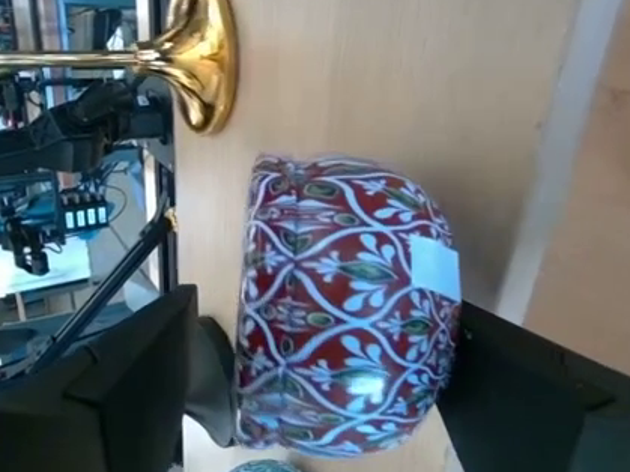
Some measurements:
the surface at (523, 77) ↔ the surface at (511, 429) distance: 60 mm
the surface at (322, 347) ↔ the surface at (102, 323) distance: 774 mm
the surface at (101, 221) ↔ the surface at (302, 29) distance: 2140 mm
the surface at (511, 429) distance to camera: 76 mm
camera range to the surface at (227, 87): 183 mm
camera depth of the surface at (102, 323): 760 mm
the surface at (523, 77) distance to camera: 92 mm
